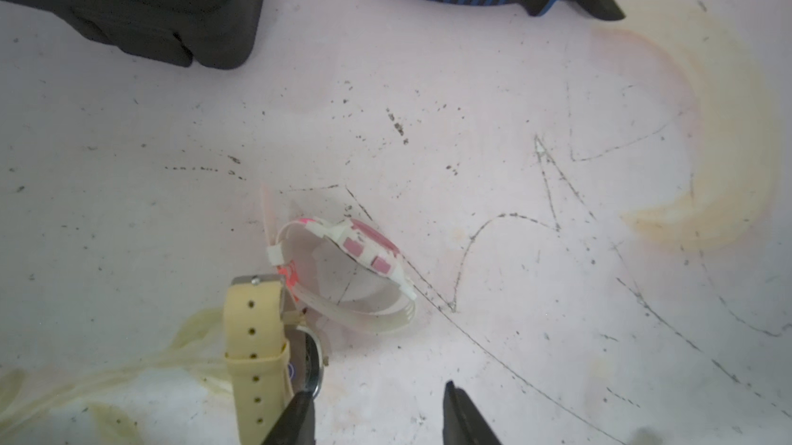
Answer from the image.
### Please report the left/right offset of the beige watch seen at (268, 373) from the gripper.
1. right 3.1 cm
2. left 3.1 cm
2.

